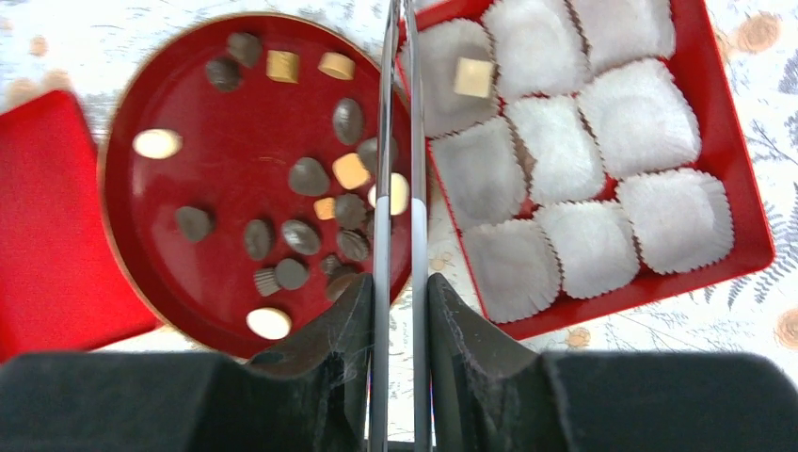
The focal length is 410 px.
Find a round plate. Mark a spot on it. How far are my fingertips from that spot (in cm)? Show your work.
Where the fingertips would meet: at (400, 280), depth ≈ 14.9 cm
Round plate: at (253, 127), depth ≈ 36.6 cm
Ahead = object depth - fingertip depth = 36.6 - 14.9 = 21.7 cm
Right of the fingertips ≈ -13.4 cm
Down from the fingertips ≈ -11.1 cm
Distance = √(ahead² + right² + down²) = √(21.7² + (-13.4)² + (-11.1)²) = 27.8 cm
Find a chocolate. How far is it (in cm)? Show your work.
Location: (309, 179)
Edges: (289, 177), (328, 177)
Apparent span = 328 - 289 = 39 px
Physical span ≈ 3.4 cm
Depth = focal length · physical span / apparent span = 410 · 3.4 / 39 = 35.7 cm
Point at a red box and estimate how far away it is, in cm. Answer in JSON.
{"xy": [694, 65], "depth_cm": 28.7}
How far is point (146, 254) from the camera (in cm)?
39.4
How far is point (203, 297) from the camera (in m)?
0.394
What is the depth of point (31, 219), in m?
0.411
